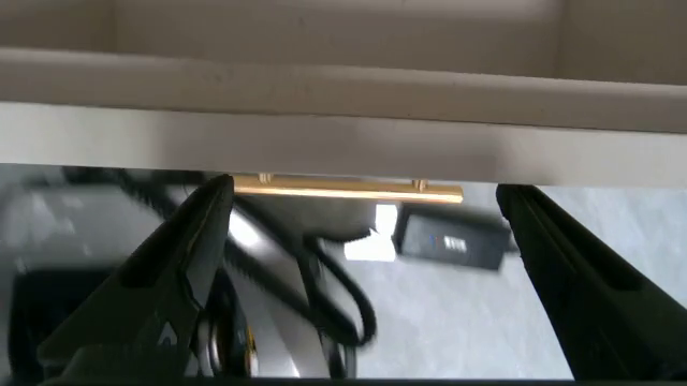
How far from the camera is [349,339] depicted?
0.541 metres
